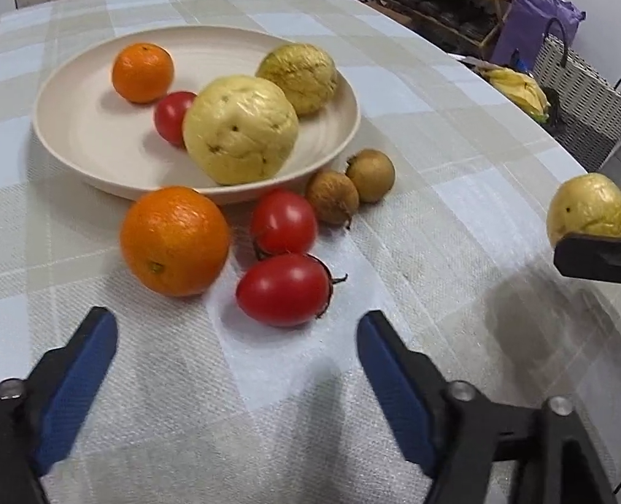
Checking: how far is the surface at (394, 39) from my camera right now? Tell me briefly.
473 mm or so.
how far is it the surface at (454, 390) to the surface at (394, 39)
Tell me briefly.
Best guess: 523 mm.
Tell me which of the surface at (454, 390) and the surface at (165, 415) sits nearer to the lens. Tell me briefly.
The surface at (454, 390) is closer.
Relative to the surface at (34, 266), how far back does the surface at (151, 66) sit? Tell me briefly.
Close to 70 mm.
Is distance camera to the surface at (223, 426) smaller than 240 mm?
yep
